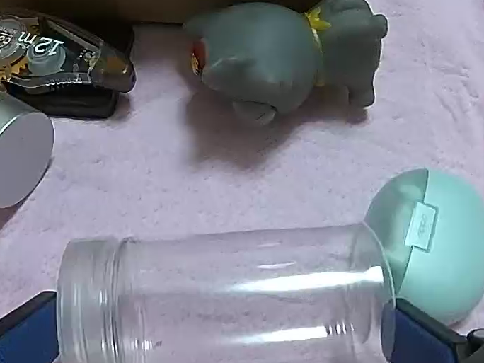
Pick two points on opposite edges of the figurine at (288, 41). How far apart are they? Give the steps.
Physical size ≈ 3.9 cm
Edge pixels: (282, 6), (301, 104)
Size in pixels = √((301 - 282)² + (104 - 6)²) = 100 px
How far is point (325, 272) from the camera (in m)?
0.12
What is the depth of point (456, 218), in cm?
17.4
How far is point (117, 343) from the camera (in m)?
0.11
